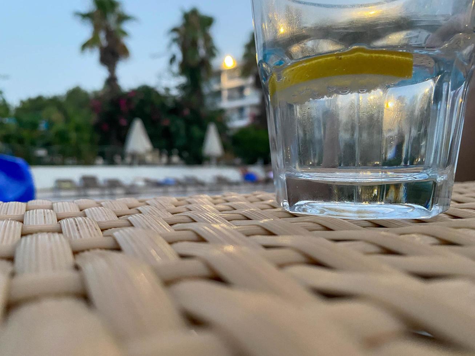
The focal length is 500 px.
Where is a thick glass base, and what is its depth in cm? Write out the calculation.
Position in the image: (366, 193)
Edges: (278, 192), (449, 195)
Size in pixels = sqrt((449 - 278)**2 + (195 - 192)**2) = 171 px
Real size ~ 5.8 cm
Depth = focal length * real size / size in pixels = 500 * 5.8 / 171 = 17.0 cm
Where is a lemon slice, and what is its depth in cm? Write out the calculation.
Position in the image: (346, 70)
Edges: (269, 79), (413, 61)
Size in pixels = sqrt((413 - 269)**2 + (79 - 61)**2) = 145 px
Real size ~ 5.0 cm
Depth = focal length * real size / size in pixels = 500 * 5.0 / 145 = 17.2 cm
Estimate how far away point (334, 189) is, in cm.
17.1
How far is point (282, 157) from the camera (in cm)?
17.3
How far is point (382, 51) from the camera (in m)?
0.170
